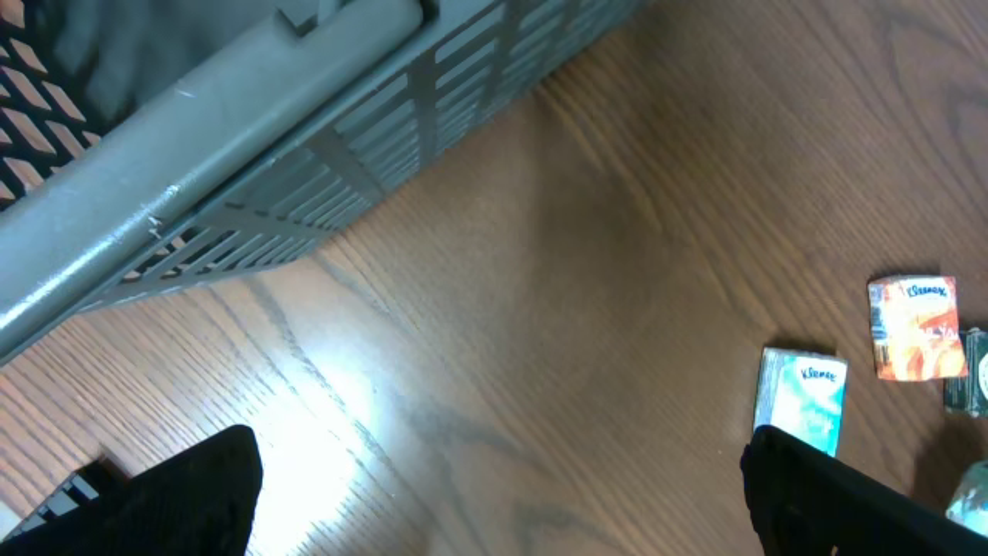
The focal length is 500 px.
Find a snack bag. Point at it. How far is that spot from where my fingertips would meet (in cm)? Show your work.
Where the fingertips would meet: at (492, 457), depth ≈ 9.5 cm
Snack bag: at (914, 300), depth ≈ 35.4 cm
Forward = object depth - fingertip depth = 35.4 - 9.5 = 25.9 cm
Right of the fingertips ≈ 29.9 cm
Down from the fingertips ≈ -1.9 cm
Straight-line distance = √(forward² + right² + down²) = √(25.9² + 29.9² + (-1.9)²) = 39.6 cm
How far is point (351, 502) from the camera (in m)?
0.34
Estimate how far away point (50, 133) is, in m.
0.28
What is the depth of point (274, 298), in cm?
34.1
